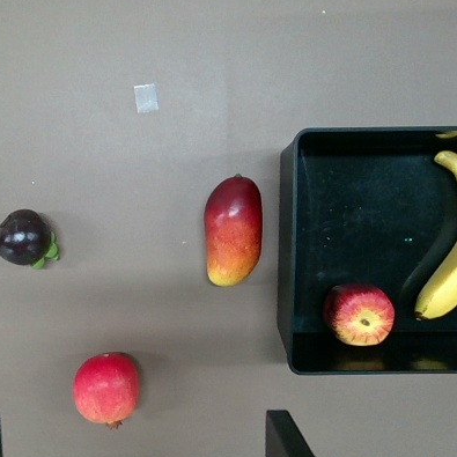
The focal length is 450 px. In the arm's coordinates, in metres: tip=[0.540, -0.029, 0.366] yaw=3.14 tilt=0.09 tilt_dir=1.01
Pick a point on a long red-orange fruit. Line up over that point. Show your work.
Long red-orange fruit: at (234, 215)
Where the gripper would land: (170, 254)
Error right in the image ≈ 0.069 m
Error up in the image ≈ 0.049 m
Image right, in the arm's axes = (cos(yaw), sin(yaw)) = (cos(3.14), sin(3.14)) = (-1.000, 0.002)
Image up, in the arm's axes = (-sin(yaw), cos(yaw)) = (-0.002, -1.000)
Move = error right × image right + error up × image up = 0.069 × (-1.000, 0.002) + 0.049 × (-0.002, -1.000) = (-0.069, -0.049) m
Goal = tip + move = (0.540, -0.029) + (-0.069, -0.049) = (0.471, -0.078) m
Length of the move = √((-0.069)² + (-0.049)²) = 0.085 m
Lined up before moving (within 0.02 m)? 0.085 ≥ 0.02, so no
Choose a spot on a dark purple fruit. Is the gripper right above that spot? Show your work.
Dark purple fruit: at (26, 238)
Where the gripper would land: (170, 254)
Error right in the image ≈ -0.153 m
Error up in the image ≈ 0.029 m
Image right, in the arm's axes = (cos(yaw), sin(yaw)) = (cos(3.14), sin(3.14)) = (-1.000, 0.002)
Image up, in the arm's axes = (-sin(yaw), cos(yaw)) = (-0.002, -1.000)
Move = error right × image right + error up × image up = -0.153 × (-1.000, 0.002) + 0.029 × (-0.002, -1.000) = (0.153, -0.029) m
Goal = tip + move = (0.540, -0.029) + (0.153, -0.029) = (0.693, -0.058) m
Length of the move = √(0.153² + (-0.029)²) = 0.156 m
Lined up (within 0.02 m)? 0.156 ≥ 0.02, so no
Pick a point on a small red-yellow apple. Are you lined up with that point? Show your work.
Small red-yellow apple: at (358, 310)
Where the gripper would land: (170, 254)
Error right in the image ≈ 0.200 m
Error up in the image ≈ -0.054 m
Image right, in the arm's axes = (cos(yaw), sin(yaw)) = (cos(3.14), sin(3.14)) = (-1.000, 0.002)
Image up, in the arm's axes = (-sin(yaw), cos(yaw)) = (-0.002, -1.000)
Move = error right × image right + error up × image up = 0.200 × (-1.000, 0.002) + (-0.054) × (-0.002, -1.000) = (-0.200, 0.054) m
Goal = tip + move = (0.540, -0.029) + (-0.200, 0.054) = (0.340, 0.025) m
Length of the move = √((-0.200)² + 0.054²) = 0.207 m
Lined up (within 0.02 m)? 0.207 ≥ 0.02, so no
